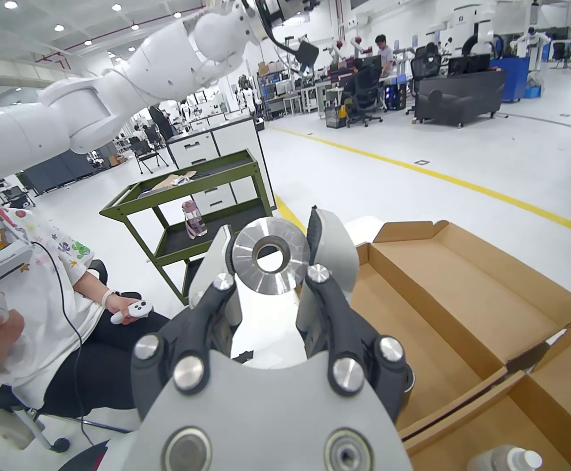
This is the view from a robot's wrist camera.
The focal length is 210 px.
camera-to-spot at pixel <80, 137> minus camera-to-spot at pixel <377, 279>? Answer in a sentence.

My estimate is -12 centimeters.

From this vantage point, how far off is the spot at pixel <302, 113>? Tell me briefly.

Depth: 605 centimeters.

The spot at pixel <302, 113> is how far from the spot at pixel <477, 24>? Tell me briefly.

Approximately 431 centimeters.

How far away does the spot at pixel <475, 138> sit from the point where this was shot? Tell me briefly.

Roughly 226 centimeters from the viewpoint.

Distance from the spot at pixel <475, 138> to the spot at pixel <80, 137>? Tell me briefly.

336 centimeters

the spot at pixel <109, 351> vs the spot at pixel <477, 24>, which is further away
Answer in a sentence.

The spot at pixel <477, 24> lies farther out.

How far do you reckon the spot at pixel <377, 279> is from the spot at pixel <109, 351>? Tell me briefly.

Around 79 centimeters.

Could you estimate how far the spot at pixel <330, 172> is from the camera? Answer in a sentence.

I'd say 254 centimeters.

